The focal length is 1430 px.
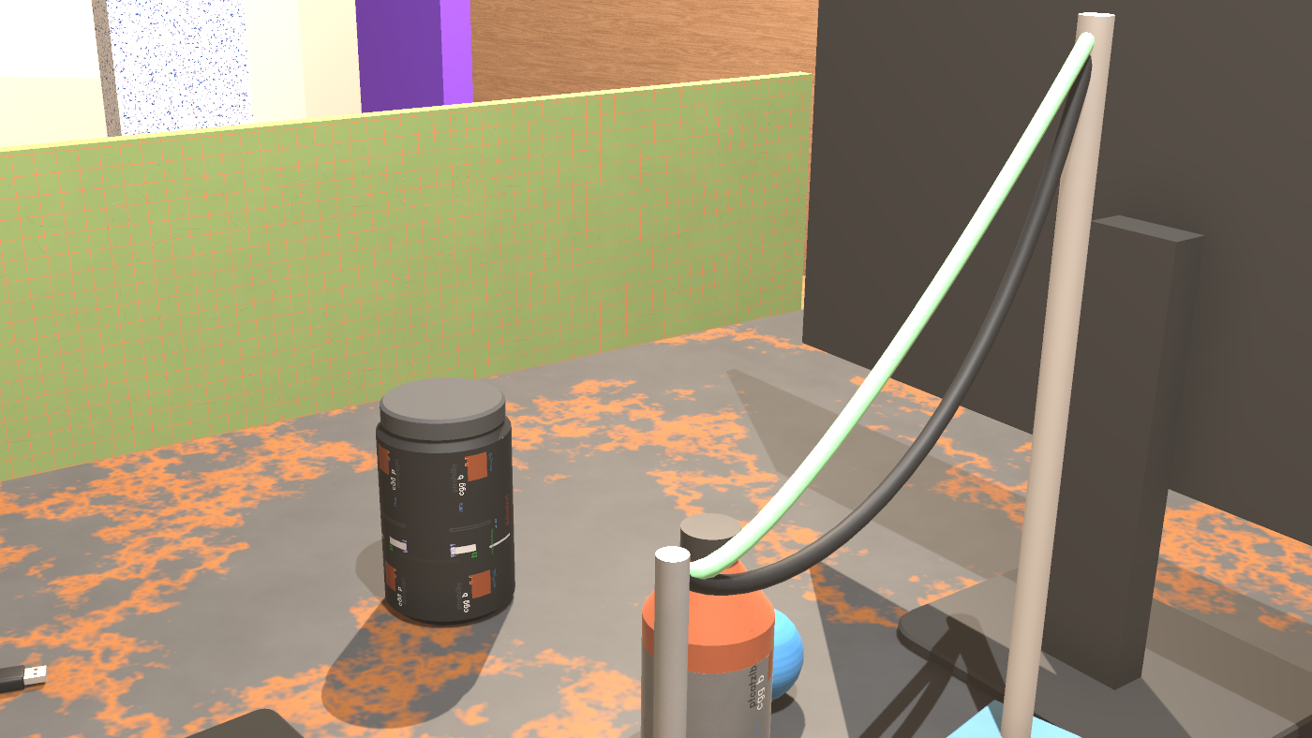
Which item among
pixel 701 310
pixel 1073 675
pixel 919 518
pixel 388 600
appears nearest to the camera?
pixel 1073 675

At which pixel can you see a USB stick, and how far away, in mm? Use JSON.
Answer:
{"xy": [21, 677], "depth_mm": 837}

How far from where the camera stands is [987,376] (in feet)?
2.969

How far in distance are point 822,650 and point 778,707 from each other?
72 millimetres

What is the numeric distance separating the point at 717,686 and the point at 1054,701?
24.0 cm

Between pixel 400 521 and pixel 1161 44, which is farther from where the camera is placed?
pixel 400 521

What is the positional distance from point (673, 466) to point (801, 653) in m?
0.353

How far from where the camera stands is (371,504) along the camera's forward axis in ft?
3.561

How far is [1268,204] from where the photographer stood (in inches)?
28.60

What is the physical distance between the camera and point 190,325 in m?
1.259

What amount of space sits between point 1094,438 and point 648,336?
799 mm

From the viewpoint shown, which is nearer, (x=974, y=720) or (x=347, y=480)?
(x=974, y=720)

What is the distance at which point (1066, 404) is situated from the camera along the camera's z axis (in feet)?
2.326

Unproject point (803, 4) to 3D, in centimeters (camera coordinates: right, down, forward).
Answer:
(38.9, -96.2, 376.0)

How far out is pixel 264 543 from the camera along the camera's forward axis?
102.1cm

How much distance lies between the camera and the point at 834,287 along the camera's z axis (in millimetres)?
1006

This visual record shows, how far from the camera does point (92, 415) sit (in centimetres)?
123.1

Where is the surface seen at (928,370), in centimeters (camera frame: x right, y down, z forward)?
(18.1, 0.1, 94.7)
